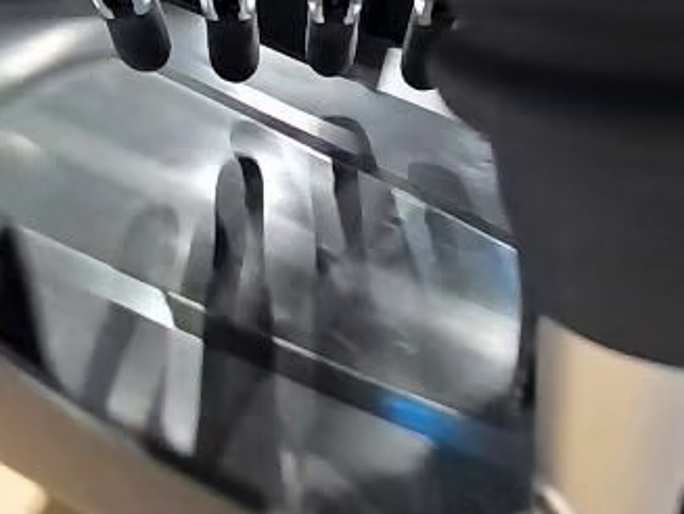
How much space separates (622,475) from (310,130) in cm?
16.0

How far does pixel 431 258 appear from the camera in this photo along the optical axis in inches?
7.52

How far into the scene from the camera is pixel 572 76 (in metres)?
0.053

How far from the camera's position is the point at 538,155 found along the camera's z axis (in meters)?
0.057

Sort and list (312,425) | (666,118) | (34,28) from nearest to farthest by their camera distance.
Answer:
(666,118) < (312,425) < (34,28)

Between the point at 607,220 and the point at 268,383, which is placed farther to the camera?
the point at 268,383

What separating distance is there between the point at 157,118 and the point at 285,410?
0.344 feet

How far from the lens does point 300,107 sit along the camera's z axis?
218mm

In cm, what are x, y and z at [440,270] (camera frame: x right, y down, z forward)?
(2.7, 0.4, 18.9)

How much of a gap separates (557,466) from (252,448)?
3.30 inches

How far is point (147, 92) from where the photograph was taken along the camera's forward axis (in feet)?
0.690

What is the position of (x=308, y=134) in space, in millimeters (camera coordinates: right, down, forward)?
(-11, -40, 210)

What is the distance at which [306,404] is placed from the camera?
0.156 m

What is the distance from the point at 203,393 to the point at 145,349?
0.017m

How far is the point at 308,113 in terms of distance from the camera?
217 mm

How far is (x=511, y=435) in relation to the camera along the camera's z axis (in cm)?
16.3

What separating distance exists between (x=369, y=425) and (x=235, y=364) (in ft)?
0.113

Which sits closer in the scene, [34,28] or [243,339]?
[243,339]

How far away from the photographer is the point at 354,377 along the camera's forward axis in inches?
6.40

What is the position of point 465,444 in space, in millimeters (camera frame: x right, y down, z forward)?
(28, 43, 160)

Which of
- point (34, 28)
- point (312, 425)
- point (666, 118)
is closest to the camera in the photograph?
point (666, 118)

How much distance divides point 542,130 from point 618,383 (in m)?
0.026

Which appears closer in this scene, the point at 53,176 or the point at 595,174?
the point at 595,174
